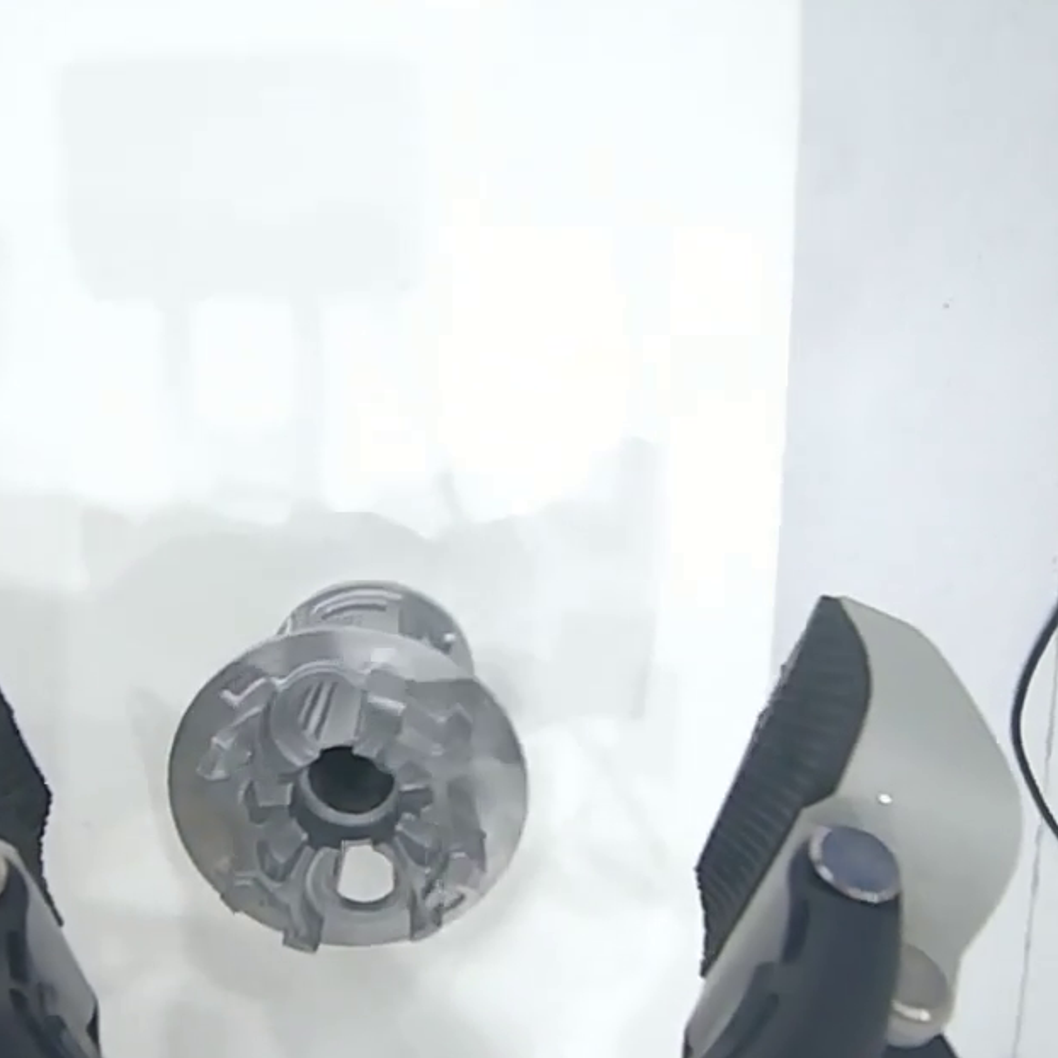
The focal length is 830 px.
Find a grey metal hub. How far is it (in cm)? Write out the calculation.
Pixel: (349, 791)
Edge pixels: (216, 891), (479, 681)
Span in pixels = sqrt((479 - 216)^2 + (891 - 681)^2) = 337 px
Physical span ≈ 5.3 cm
Distance from the camera = focal length * physical span / span in pixels = 830 * 5.3 / 337 = 13.1 cm
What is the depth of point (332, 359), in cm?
16.1
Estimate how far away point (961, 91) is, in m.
0.62
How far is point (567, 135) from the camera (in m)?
0.15
